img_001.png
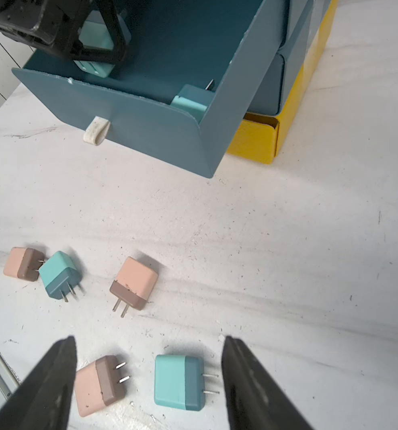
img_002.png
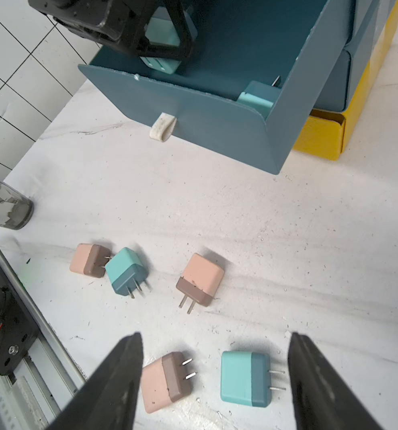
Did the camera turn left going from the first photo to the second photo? Yes
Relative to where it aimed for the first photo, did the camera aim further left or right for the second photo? Left
